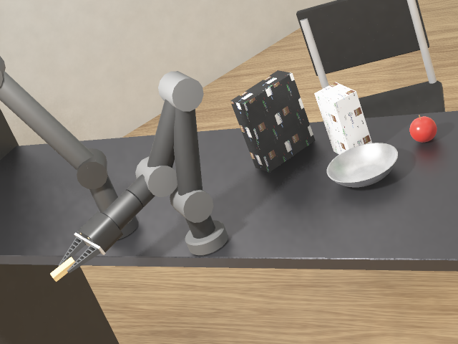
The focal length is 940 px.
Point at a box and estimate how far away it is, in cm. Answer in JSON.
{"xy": [343, 117], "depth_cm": 216.9}
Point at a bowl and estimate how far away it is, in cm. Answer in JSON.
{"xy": [363, 165], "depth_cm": 218.3}
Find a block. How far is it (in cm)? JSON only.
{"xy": [62, 269], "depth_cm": 197.4}
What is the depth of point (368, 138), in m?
2.21
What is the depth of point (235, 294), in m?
3.52
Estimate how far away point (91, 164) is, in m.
2.20
